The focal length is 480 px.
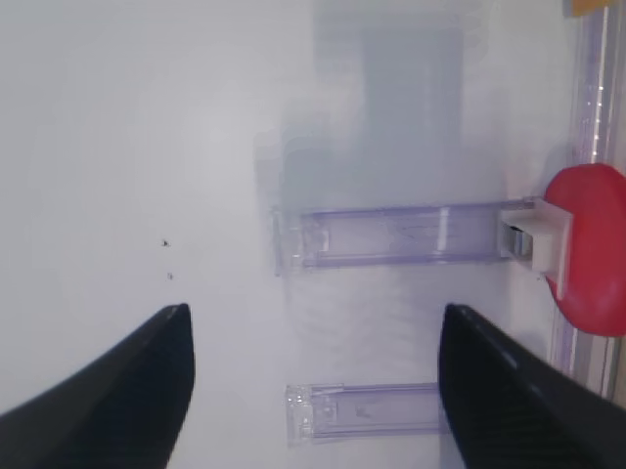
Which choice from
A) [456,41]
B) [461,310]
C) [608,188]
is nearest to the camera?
[461,310]

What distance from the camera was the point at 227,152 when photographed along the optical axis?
263mm

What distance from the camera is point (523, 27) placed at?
9.77 inches

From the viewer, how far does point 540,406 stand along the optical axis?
0.074m

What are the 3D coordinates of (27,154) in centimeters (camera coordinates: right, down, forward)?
(-15.6, -3.2, 26.4)

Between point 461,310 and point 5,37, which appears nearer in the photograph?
point 461,310

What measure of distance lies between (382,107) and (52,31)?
0.577 feet

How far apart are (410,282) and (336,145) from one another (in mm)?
92

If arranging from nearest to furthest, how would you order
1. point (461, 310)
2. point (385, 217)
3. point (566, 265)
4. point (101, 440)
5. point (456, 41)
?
point (101, 440)
point (461, 310)
point (566, 265)
point (456, 41)
point (385, 217)

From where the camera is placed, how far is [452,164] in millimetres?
265

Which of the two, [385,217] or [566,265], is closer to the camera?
[566,265]

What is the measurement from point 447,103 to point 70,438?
23.6 cm

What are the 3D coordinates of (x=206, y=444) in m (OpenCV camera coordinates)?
(-0.068, 0.148, 0.308)

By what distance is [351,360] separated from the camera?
0.294 m

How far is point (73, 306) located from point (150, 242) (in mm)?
62

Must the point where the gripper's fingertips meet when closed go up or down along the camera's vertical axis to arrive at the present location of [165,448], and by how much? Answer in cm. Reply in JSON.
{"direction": "down", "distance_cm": 2.2}

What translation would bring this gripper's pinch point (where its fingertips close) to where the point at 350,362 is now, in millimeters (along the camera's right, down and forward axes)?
(21, 64, 173)

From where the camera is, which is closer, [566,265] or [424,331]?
[566,265]

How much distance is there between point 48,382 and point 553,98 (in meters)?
0.337

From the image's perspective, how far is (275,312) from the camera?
0.939 ft

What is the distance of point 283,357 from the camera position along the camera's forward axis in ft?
0.962

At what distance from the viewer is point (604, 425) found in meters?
0.068

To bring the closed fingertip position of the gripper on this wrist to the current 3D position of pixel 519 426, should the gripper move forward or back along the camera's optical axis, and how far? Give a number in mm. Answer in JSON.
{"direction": "back", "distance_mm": 42}

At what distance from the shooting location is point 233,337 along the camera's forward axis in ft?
0.952

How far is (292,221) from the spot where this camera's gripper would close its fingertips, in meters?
0.154

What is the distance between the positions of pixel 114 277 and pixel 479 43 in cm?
23.9

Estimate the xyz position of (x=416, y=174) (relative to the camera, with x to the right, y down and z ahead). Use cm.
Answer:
(5.7, -2.1, 26.6)
